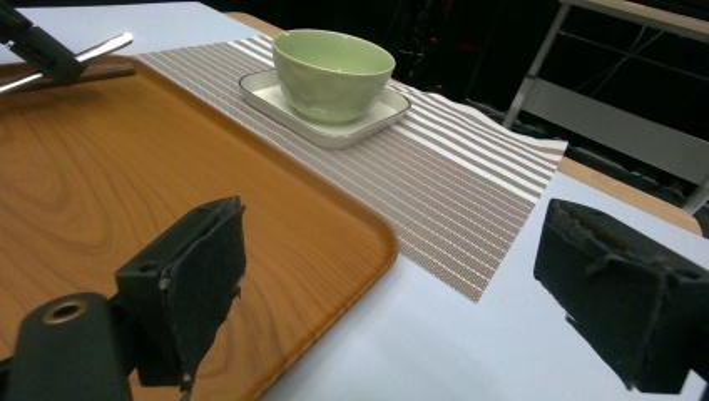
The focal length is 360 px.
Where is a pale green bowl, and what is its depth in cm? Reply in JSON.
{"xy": [355, 64], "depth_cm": 40.2}
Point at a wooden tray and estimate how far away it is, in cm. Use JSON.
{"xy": [121, 152], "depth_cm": 27.5}
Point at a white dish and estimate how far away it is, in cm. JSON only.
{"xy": [333, 137], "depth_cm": 33.3}
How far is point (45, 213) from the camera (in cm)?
21.8
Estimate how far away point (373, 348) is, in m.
0.194
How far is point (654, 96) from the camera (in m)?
1.400
